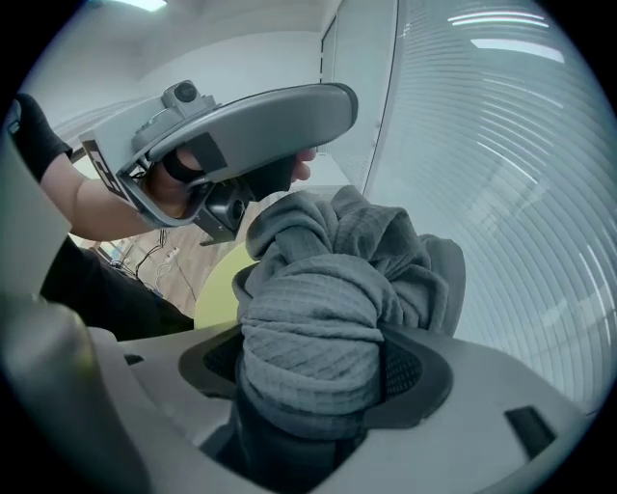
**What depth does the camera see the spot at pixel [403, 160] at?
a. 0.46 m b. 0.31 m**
a

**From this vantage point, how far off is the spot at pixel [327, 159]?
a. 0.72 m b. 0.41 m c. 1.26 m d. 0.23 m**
c

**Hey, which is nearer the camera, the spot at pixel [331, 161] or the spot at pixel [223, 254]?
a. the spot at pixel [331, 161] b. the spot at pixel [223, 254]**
a

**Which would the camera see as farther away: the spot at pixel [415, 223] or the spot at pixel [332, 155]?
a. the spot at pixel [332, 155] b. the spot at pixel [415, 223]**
a

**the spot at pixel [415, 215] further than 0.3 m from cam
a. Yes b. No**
a

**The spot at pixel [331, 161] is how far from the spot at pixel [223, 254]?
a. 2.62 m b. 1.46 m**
b

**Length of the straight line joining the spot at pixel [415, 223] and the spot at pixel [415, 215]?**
0.03 m

